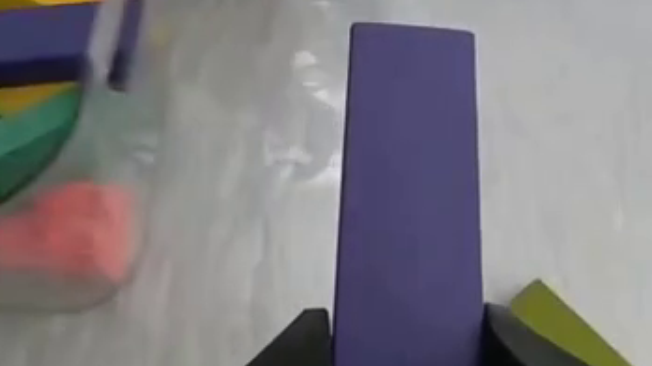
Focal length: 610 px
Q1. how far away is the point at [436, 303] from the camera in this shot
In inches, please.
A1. 3.8 in

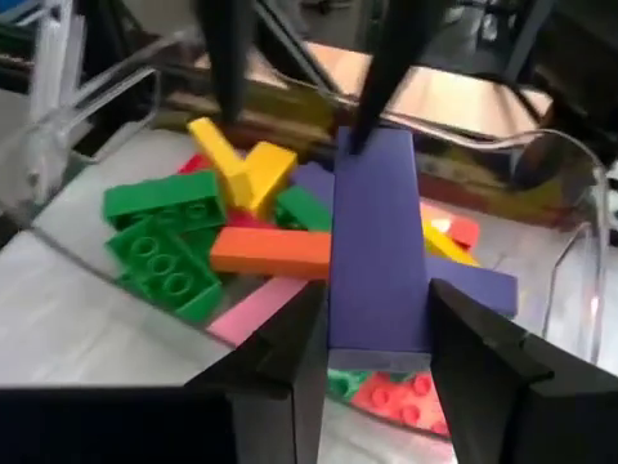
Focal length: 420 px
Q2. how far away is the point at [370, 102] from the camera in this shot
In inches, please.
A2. 4.5 in

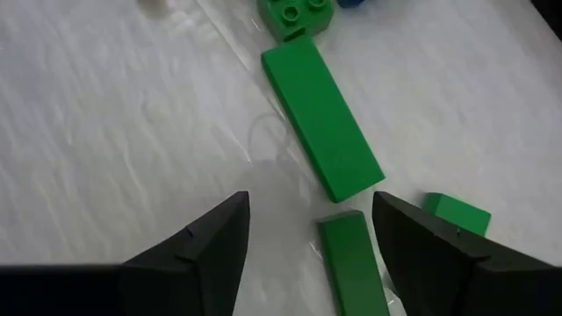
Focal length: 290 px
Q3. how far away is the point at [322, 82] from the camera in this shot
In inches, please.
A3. 6.1 in

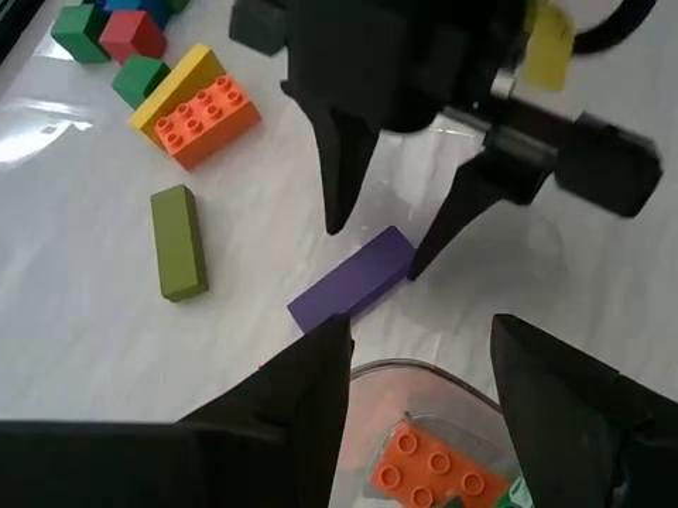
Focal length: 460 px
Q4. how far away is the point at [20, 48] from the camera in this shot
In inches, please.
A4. 16.4 in

